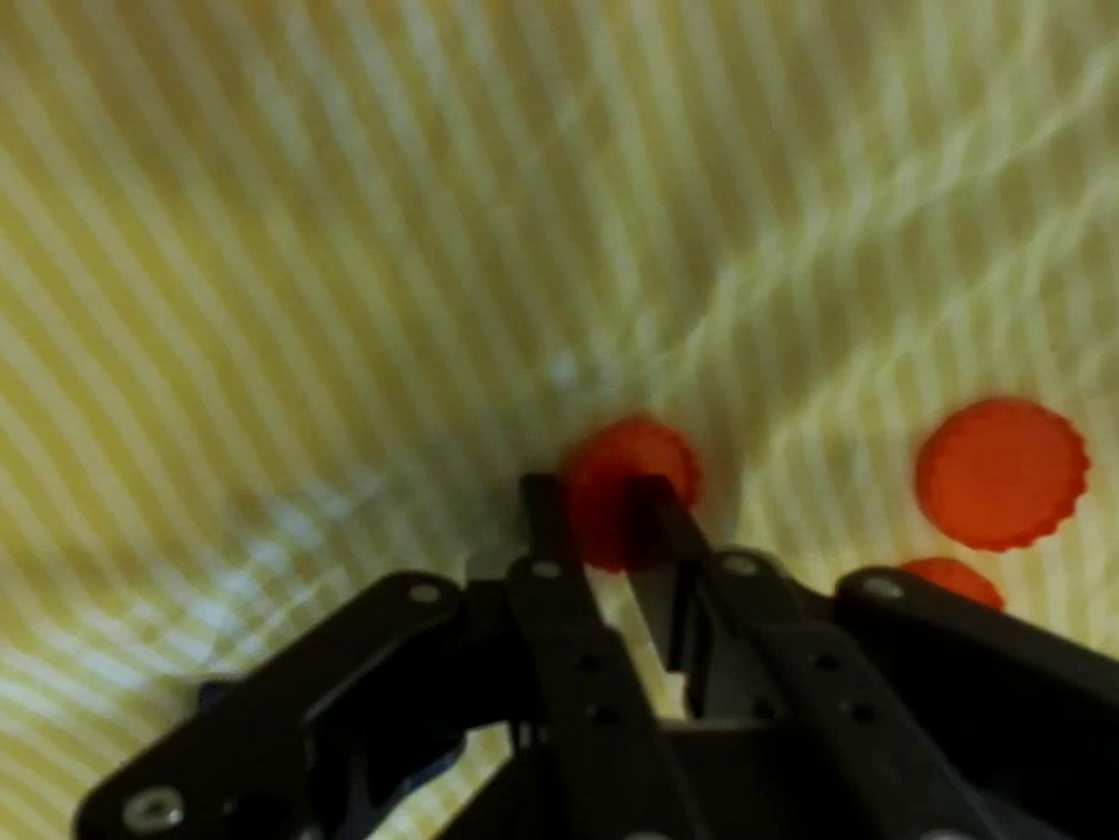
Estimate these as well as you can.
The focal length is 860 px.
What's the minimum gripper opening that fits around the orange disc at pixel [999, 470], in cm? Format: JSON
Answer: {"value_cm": 3.4}
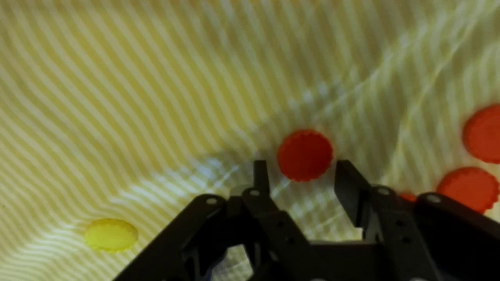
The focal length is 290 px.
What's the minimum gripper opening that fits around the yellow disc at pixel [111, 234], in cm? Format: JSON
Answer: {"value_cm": 3.2}
